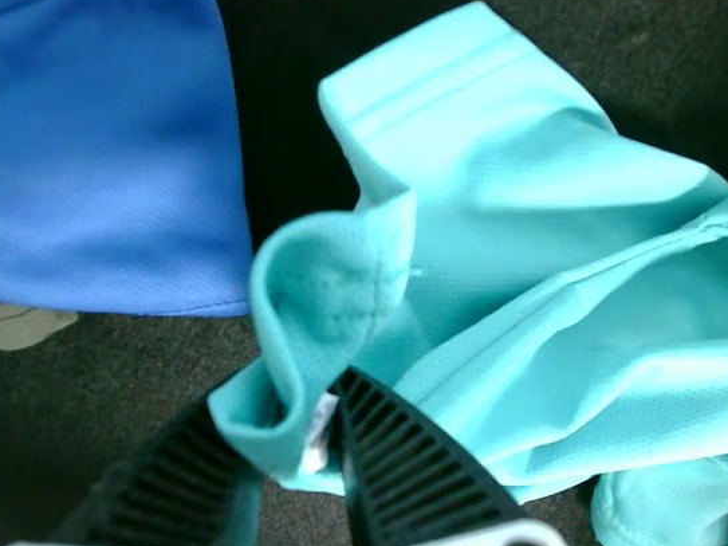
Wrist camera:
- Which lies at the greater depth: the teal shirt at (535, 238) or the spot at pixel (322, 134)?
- the spot at pixel (322, 134)
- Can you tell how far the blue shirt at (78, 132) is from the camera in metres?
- approx. 0.194m
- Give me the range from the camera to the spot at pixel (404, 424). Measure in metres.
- approx. 0.103m
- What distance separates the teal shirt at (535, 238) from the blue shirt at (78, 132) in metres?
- approx. 0.146m
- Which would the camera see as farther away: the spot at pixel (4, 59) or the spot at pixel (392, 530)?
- the spot at pixel (4, 59)
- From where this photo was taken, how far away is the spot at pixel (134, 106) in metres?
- approx. 0.194m
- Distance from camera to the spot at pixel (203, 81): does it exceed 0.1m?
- yes
